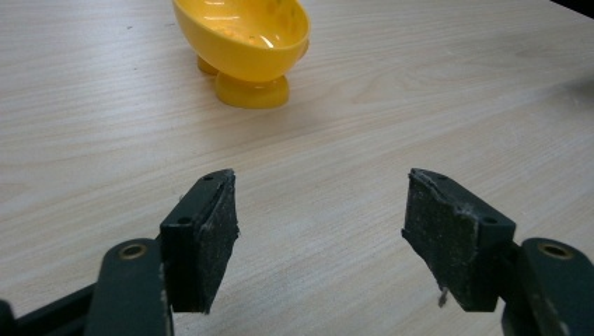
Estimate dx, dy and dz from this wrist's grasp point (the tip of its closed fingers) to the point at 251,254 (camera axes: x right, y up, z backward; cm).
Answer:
(-3.1, -3.3, -2.9)

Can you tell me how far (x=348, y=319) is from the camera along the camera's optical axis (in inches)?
5.06

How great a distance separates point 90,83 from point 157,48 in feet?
0.222

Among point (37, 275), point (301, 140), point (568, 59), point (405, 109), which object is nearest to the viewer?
point (37, 275)

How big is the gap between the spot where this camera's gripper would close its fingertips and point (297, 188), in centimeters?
6.2

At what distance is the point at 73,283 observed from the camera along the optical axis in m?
0.122

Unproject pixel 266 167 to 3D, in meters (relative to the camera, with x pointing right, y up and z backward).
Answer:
(-0.018, 0.001, -0.182)

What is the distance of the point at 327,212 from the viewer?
165 mm

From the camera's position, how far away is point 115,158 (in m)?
0.169

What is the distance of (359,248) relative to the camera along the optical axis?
0.153 metres

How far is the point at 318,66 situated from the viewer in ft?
0.916

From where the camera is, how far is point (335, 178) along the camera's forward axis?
184mm

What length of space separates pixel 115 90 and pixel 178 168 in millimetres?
93

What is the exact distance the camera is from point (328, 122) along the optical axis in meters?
0.221

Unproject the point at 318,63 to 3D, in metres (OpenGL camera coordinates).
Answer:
(0.020, 0.098, -0.284)

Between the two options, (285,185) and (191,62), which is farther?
(191,62)

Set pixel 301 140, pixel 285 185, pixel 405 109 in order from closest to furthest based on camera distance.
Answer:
pixel 285 185 < pixel 301 140 < pixel 405 109

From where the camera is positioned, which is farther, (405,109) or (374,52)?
(374,52)

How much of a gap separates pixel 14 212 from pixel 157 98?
106 millimetres

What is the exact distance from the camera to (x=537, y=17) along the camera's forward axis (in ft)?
1.711

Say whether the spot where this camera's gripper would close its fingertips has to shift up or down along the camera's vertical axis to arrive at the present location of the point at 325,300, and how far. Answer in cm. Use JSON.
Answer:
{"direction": "down", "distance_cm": 5.0}

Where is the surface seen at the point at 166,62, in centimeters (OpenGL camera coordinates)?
(-10.7, 8.7, -24.8)

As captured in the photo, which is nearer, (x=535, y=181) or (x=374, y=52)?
(x=535, y=181)

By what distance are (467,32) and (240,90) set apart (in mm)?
362

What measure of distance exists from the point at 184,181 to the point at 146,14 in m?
0.237

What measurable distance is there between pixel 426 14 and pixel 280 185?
1.332 ft

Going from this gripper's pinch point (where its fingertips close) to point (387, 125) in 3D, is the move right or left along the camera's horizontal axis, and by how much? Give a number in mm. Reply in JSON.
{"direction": "right", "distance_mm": 59}
